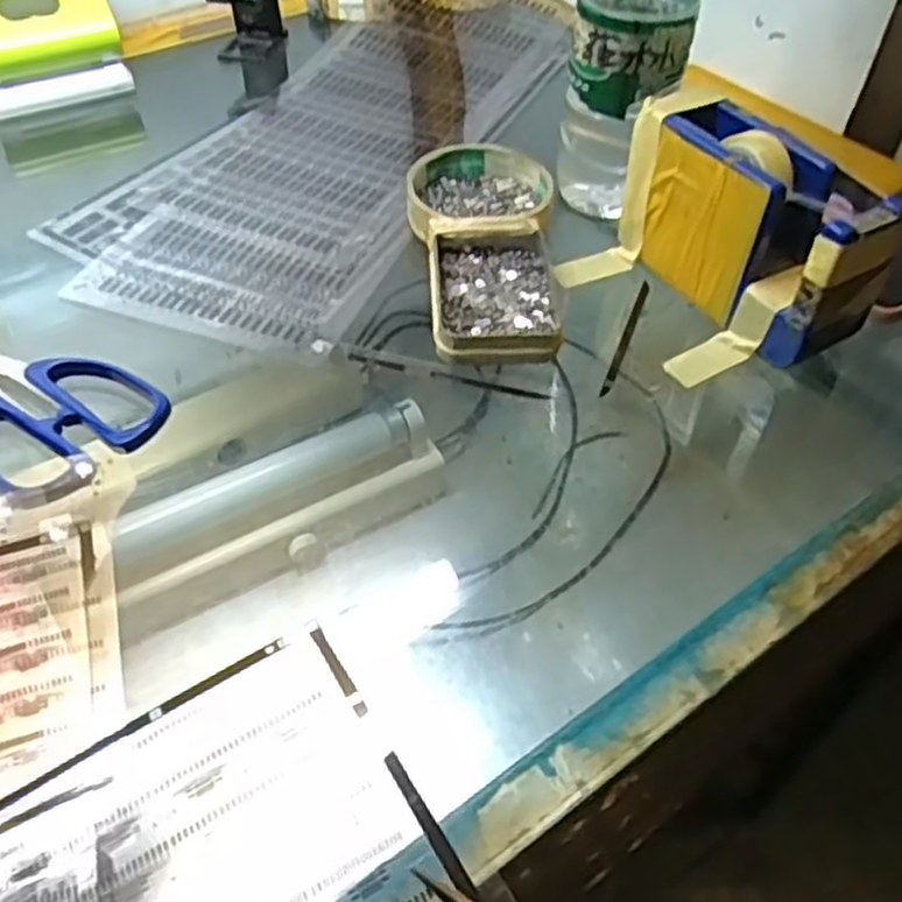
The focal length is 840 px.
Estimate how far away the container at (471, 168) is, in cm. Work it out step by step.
Opposite edges: (405, 200), (553, 180)
Real span ≈ 8.6 cm
Span in the image = √((553 - 405)² + (200 - 180)²) = 149 px
Depth = focal length × real span / span in the image = 840 × 8.6 / 149 = 48.5 cm
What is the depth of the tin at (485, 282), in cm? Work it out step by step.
Opposite edges: (494, 223), (494, 363)
Real span ≈ 7.2 cm
Span in the image = 363 - 223 = 140 px
Depth = focal length × real span / span in the image = 840 × 7.2 / 140 = 43.2 cm
